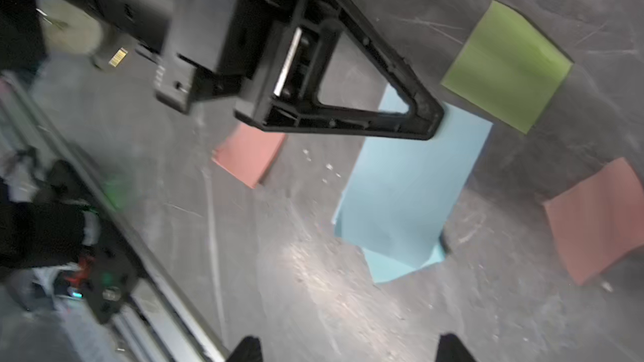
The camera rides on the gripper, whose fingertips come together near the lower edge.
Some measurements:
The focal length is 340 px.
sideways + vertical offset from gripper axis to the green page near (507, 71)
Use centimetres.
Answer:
12.5 centimetres right, 3.0 centimetres up
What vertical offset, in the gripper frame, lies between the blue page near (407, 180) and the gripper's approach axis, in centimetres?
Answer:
0.9 centimetres up
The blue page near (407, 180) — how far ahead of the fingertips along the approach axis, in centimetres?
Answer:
7.7 centimetres
